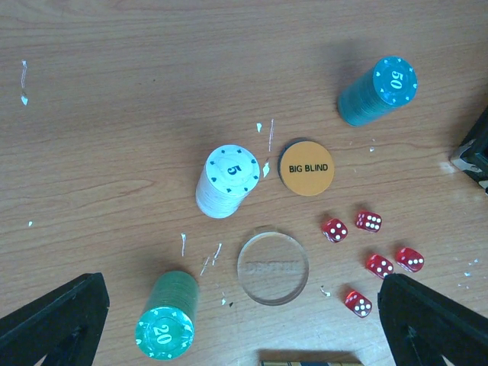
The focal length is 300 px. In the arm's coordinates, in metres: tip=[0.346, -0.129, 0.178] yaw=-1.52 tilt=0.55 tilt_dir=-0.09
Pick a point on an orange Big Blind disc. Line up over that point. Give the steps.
Orange Big Blind disc: pixel (306, 167)
Going straight down, the gripper lands at: (227, 244)
Gap right in the image ≈ 0.068 m
Gap up in the image ≈ 0.068 m
Image right, in the arm's axes = (cos(yaw), sin(yaw)) = (cos(-1.52), sin(-1.52)) = (0.051, -0.999)
Image up, in the arm's axes = (-sin(yaw), cos(yaw)) = (0.999, 0.051)
Move = gap right × image right + gap up × image up = 0.068 × (0.051, -0.999) + 0.068 × (0.999, 0.051) = (0.071, -0.064) m
New position = tip + move = (0.346, -0.129) + (0.071, -0.064) = (0.417, -0.193) m
Length of the move = √(0.071² + (-0.064)²) = 0.096 m
Lined up already (within 0.02 m)? 0.096 ≥ 0.02, so no
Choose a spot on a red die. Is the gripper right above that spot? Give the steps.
Red die: pixel (358, 304)
Going straight down, the gripper lands at: (227, 244)
Gap right in the image ≈ 0.108 m
Gap up in the image ≈ -0.049 m
Image right, in the arm's axes = (cos(yaw), sin(yaw)) = (cos(-1.52), sin(-1.52)) = (0.051, -0.999)
Image up, in the arm's axes = (-sin(yaw), cos(yaw)) = (0.999, 0.051)
Move = gap right × image right + gap up × image up = 0.108 × (0.051, -0.999) + (-0.049) × (0.999, 0.051) = (-0.043, -0.110) m
New position = tip + move = (0.346, -0.129) + (-0.043, -0.110) = (0.303, -0.239) m
Length of the move = √((-0.043)² + (-0.110)²) = 0.118 m
Lined up (within 0.02 m)? 0.118 ≥ 0.02, so no
